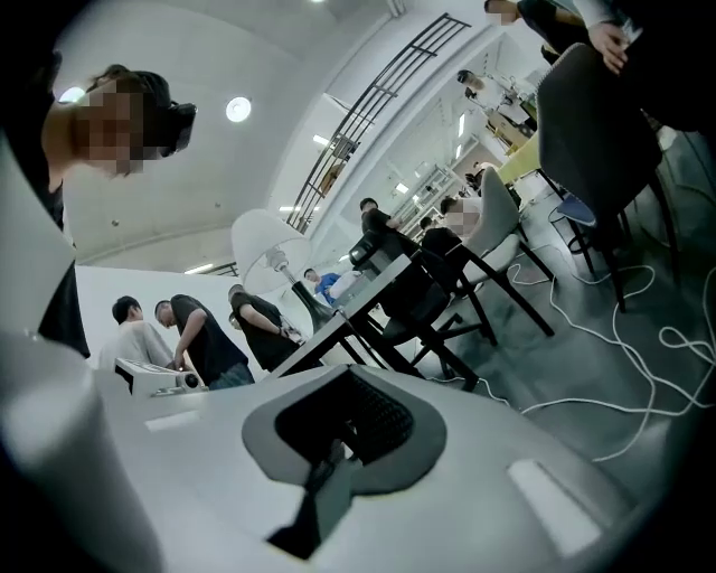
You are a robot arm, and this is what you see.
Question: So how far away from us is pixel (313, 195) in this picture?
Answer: Around 3843 mm.

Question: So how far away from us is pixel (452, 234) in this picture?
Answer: Around 1679 mm.

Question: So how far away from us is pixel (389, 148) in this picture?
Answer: Around 2562 mm.

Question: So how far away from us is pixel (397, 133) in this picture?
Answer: Around 2333 mm.

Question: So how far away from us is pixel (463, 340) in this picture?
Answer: Around 1071 mm.

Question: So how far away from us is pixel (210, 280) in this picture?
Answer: Around 1994 mm.

